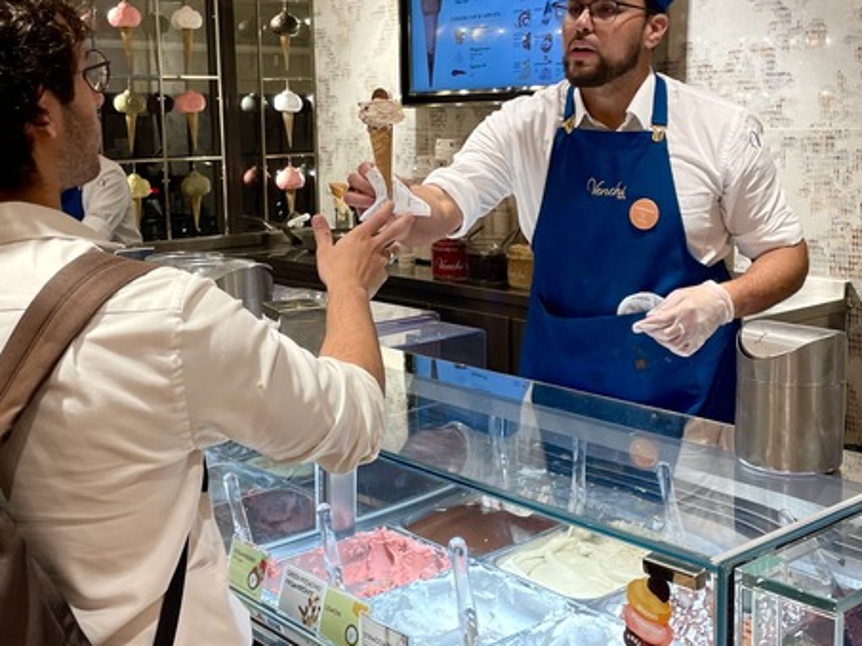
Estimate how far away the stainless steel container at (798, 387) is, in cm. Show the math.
Opposite edges: (790, 322), (790, 475)
Actual size ≈ 20.6 cm
Apparent size = 475 - 322 = 153 px
Focal length ≈ 1120 px
Depth = focal length · actual size / apparent size = 1120 · 20.6 / 153 = 150.8 cm
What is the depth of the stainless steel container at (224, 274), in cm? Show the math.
Opposite edges: (148, 256), (264, 315)
Actual size ≈ 29.4 cm
Apparent size = √((264 - 148)² + (315 - 256)²) = 130 px
Depth = focal length · actual size / apparent size = 1120 · 29.4 / 130 = 253.3 cm
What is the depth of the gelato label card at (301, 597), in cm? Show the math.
Opposite edges: (307, 571), (296, 622)
Actual size ≈ 8.5 cm
Apparent size = √((307 - 296)² + (622 - 571)²) = 52 px
Depth = focal length · actual size / apparent size = 1120 · 8.5 / 52 = 183.1 cm
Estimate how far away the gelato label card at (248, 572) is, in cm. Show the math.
Opposite edges: (248, 541), (248, 597)
Actual size ≈ 9.8 cm
Apparent size = 597 - 541 = 56 px
Depth = focal length · actual size / apparent size = 1120 · 9.8 / 56 = 196.0 cm
